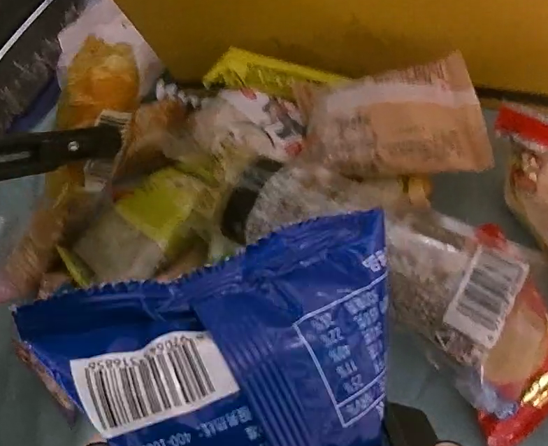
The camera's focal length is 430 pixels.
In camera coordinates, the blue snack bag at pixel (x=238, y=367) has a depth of 6.8 centimetres.
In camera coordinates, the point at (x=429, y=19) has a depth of 19.3 centimetres.
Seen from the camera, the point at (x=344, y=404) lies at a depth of 7.4 centimetres.
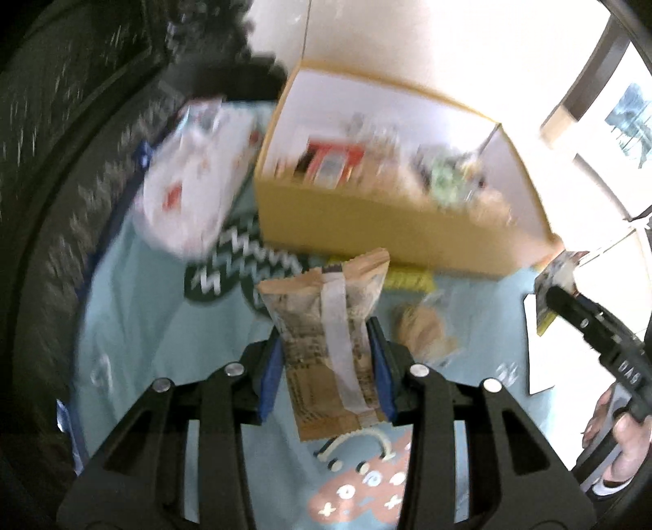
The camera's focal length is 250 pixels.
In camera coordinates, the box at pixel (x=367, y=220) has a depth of 19.4 centimetres.
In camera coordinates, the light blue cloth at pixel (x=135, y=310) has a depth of 21.5 centimetres.
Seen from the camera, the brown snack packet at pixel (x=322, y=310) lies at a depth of 11.0 centimetres.
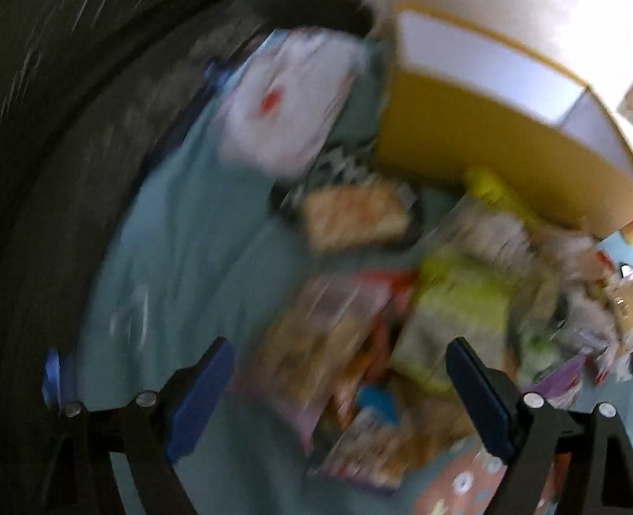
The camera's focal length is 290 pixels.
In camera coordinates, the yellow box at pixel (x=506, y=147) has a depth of 18.5 centimetres.
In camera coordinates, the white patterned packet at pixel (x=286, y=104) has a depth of 23.0 centimetres.
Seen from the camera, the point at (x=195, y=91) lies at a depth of 23.8 centimetres.
